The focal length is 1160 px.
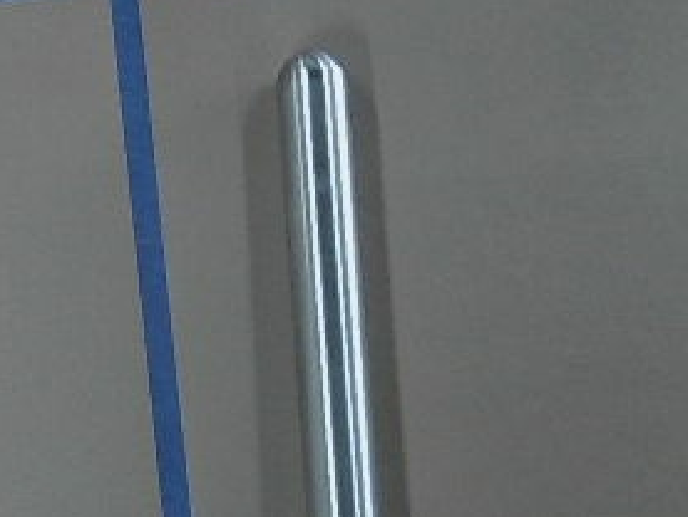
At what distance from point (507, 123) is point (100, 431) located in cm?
17.9

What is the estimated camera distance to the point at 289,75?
0.395 metres

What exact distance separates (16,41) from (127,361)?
11.9 cm

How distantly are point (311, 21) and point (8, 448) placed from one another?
7.21 inches

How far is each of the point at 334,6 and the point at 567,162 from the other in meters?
0.099

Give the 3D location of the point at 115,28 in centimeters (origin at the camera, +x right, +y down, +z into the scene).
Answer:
(-7.9, -8.0, 39.7)

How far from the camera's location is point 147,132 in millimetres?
399

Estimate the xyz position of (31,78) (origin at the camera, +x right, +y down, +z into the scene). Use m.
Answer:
(-0.108, -0.063, 0.392)

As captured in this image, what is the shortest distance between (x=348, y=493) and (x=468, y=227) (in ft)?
0.334

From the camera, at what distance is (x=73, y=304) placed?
1.293 ft

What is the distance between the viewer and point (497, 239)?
418 millimetres

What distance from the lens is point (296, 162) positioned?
0.396 m

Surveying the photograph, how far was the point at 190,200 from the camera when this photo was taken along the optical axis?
1.315 feet

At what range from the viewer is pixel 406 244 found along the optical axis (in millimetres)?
413

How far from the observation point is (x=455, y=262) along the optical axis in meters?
0.416

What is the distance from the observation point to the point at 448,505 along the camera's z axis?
16.34 inches

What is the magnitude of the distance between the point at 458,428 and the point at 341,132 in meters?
0.112

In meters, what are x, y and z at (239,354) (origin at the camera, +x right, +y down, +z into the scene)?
(-0.036, 0.034, 0.403)
